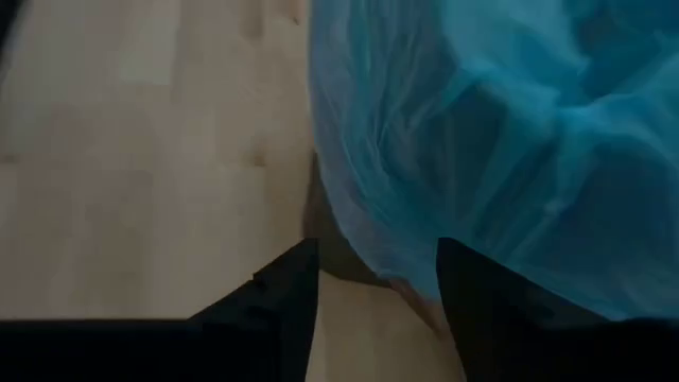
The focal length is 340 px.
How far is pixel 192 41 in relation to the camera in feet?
1.123

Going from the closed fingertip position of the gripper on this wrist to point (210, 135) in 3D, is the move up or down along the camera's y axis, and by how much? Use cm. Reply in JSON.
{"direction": "up", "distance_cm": 7.0}

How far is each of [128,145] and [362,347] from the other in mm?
250

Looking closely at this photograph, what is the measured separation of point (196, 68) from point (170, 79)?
2.8 centimetres

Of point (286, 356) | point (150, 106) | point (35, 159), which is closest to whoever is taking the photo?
point (286, 356)

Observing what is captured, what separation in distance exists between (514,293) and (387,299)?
245 millimetres

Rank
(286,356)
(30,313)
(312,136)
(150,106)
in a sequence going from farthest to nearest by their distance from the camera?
(312,136) > (150,106) > (30,313) > (286,356)

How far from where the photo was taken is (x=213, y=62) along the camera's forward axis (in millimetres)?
341

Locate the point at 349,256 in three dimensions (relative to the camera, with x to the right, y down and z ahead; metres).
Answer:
(0.006, 0.056, 0.305)

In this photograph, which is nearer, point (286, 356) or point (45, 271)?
point (286, 356)

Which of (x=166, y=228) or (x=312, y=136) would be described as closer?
(x=166, y=228)

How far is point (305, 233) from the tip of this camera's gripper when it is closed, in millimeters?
196

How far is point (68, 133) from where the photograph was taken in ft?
0.870

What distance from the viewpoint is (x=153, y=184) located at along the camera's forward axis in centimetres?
27.1

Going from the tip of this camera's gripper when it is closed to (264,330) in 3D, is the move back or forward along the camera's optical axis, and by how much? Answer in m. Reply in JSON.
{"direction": "back", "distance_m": 0.052}

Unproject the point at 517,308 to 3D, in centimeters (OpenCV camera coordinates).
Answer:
(3.2, 2.1, 6.3)

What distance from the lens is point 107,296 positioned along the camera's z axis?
0.230m

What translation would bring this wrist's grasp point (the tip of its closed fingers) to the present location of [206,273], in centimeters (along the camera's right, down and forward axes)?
(-11.3, 4.2, 14.9)

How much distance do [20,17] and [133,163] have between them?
167 mm

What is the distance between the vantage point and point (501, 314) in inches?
2.65

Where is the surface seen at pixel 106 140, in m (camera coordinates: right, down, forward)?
(-0.189, -0.042, 0.273)

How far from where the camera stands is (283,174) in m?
0.316

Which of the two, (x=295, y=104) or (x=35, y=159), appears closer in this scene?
(x=35, y=159)

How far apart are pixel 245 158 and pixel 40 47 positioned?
0.192 meters

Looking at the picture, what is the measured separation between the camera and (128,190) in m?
0.263

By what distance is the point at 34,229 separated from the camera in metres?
0.231

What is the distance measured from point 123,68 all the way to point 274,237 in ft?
0.668
